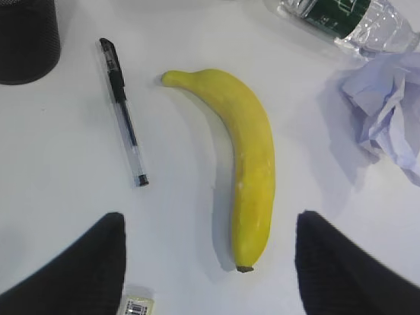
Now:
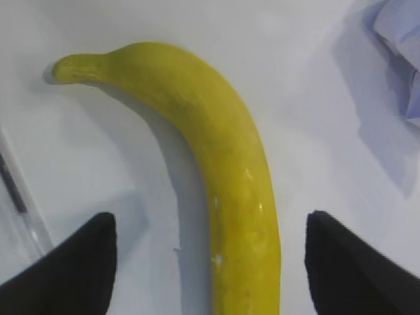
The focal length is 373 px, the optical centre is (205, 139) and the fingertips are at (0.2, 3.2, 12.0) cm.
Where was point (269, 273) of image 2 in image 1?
[268, 196]
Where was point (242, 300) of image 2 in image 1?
[251, 207]
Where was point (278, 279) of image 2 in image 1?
[272, 202]
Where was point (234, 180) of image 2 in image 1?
[254, 143]
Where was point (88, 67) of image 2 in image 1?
[181, 78]
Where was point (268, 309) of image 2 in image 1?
[266, 215]
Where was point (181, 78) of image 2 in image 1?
[231, 88]
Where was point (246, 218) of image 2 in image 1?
[259, 164]
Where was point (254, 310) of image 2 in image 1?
[257, 212]
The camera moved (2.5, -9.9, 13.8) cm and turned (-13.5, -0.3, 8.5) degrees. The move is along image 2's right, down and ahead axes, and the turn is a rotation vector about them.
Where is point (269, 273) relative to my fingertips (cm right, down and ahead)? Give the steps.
Match in image 1: (268, 196)
Lens distortion: small
Corrected for the turn = (268, 196) rotated by (13.5, 0.3, -8.5) degrees = (271, 98)
Disparity in y = 98 - 273 = -175 px
Pixels from centre = 98 - 139 = -41 px
Depth = (focal length · move down - pixels from centre · move ahead) / disparity = (373 · (-9.9) - (-41) · 13.8) / (-175) = (-3692.7 - (-565.8)) / (-175) = -3126.9 / (-175) = 17.9 cm
Right of the camera = (x - centre x) · depth / focal length = (269 - 205) · 17.9 / 373 = 3.1 cm
Down from the camera = (y - centre y) · depth / focal length = (273 - 139) · 17.9 / 373 = 6.4 cm
Offset = (right, down, depth) - fingertips = (3.1, 6.4, 17.9) - (0.2, 3.2, 12.0) = (2.9, 3.2, 5.9) cm
Between the fingers? no
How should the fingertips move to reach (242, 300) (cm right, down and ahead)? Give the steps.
Match in image 1: (251, 207)
Lens distortion: small
Corrected for the turn = (251, 207) rotated by (13.5, 0.3, -8.5) degrees = (255, 111)
Disparity in y = 111 - 300 = -189 px
Pixels from centre = 111 - 139 = -28 px
Depth = (focal length · move down - pixels from centre · move ahead) / disparity = (373 · (-9.9) - (-28) · 13.8) / (-189) = (-3692.7 - (-386.4)) / (-189) = -3306.3 / (-189) = 17.5 cm
Right of the camera = (x - centre x) · depth / focal length = (242 - 205) · 17.5 / 373 = 1.7 cm
Down from the camera = (y - centre y) · depth / focal length = (300 - 139) · 17.5 / 373 = 7.6 cm
Offset = (right, down, depth) - fingertips = (1.7, 7.6, 17.5) - (0.2, 3.2, 12.0) = (1.5, 4.4, 5.5) cm
Between the fingers? no
